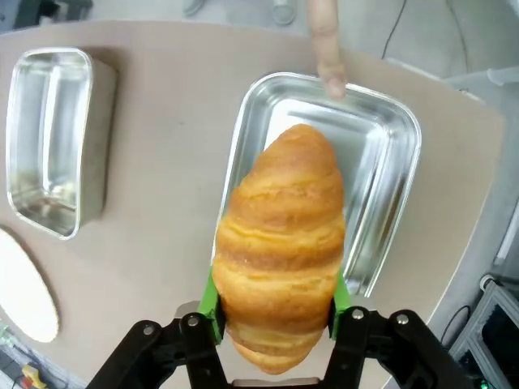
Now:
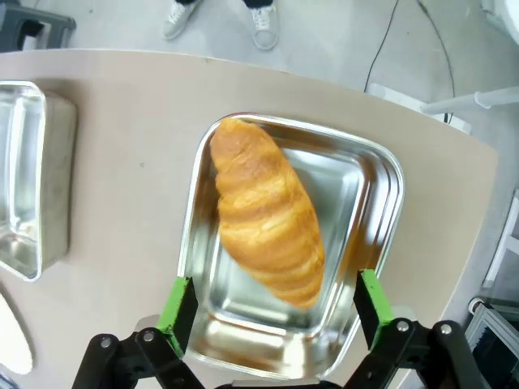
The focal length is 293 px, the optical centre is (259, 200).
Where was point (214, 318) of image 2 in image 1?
hidden
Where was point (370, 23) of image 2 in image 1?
out of view
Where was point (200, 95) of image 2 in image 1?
[237, 60]
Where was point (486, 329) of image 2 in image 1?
[496, 307]
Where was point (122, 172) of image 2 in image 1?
[161, 131]
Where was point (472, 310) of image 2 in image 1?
[483, 287]
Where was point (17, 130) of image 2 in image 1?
[51, 98]
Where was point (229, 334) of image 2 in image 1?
hidden
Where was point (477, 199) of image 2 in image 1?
[487, 161]
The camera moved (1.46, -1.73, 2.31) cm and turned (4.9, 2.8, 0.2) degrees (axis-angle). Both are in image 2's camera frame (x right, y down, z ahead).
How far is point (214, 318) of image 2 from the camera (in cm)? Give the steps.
Match in image 1: hidden, so can't triangulate
Depth ~ 24.2 cm
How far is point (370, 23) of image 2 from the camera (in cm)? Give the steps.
Match in image 1: out of view, so can't triangulate
Depth ~ 91.3 cm
